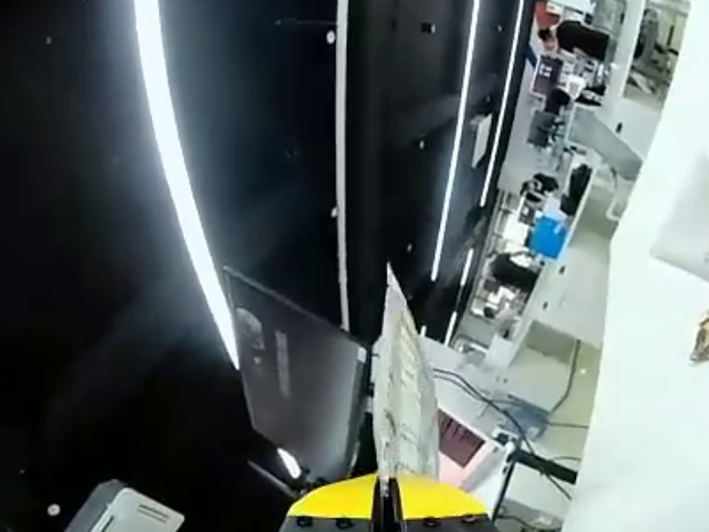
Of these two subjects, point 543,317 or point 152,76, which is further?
point 543,317

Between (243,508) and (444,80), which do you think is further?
(444,80)

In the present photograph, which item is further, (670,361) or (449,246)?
(449,246)

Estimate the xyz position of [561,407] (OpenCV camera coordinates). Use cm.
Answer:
(205.8, 137.2, 312.1)

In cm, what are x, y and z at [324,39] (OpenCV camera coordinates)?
(-26.9, -179.1, 255.5)

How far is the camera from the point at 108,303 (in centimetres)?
190.0

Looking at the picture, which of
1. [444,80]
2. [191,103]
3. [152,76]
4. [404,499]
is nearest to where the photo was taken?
[404,499]

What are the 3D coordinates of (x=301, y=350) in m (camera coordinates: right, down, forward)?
(-0.105, 0.164, 0.715)

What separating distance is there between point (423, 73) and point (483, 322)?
3.69 m

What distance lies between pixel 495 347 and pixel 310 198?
7.571 ft

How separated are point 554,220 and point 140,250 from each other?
9.505 feet

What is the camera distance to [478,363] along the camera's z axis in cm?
391.6

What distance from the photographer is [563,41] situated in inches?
127.79

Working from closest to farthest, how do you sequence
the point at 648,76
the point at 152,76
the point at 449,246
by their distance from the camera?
the point at 152,76 → the point at 648,76 → the point at 449,246

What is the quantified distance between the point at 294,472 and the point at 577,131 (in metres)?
4.60

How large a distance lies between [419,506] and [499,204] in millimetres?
6098

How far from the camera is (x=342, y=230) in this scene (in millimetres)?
3547

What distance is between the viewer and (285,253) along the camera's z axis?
10.211 feet

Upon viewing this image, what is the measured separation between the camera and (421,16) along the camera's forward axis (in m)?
3.27

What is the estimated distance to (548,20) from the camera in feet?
14.06

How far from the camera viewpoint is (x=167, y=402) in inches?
94.20

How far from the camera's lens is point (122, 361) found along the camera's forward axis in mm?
2047

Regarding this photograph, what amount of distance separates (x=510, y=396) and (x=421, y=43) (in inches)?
154.06
